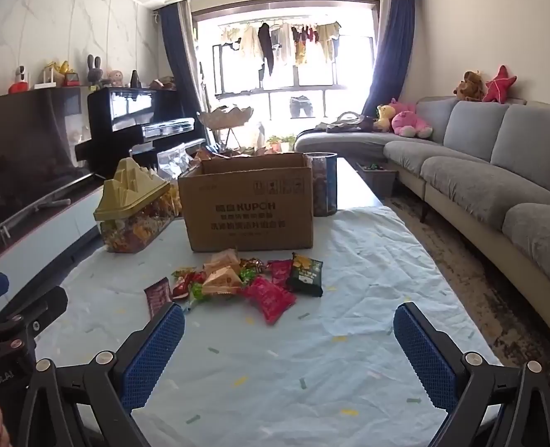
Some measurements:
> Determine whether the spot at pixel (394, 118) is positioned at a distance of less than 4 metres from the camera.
Yes.
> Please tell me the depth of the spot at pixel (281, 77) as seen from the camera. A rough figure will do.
Approx. 3.9 metres.
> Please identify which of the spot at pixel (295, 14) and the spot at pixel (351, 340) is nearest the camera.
The spot at pixel (351, 340).
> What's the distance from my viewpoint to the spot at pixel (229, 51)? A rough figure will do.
Approx. 3.5 metres.
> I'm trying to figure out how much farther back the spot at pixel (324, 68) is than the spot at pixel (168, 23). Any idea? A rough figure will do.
Approx. 1.2 metres.
